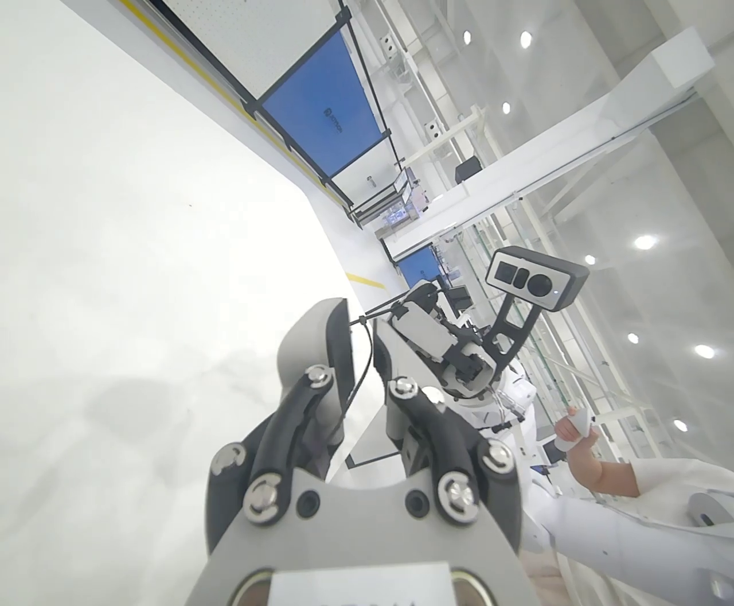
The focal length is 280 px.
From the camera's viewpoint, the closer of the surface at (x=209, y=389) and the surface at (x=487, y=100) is the surface at (x=209, y=389).
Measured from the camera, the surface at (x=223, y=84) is 2.07 metres away.
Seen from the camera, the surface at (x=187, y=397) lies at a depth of 0.21 metres.
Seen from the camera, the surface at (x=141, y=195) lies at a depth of 0.25 metres.
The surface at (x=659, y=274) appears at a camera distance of 2.99 metres.
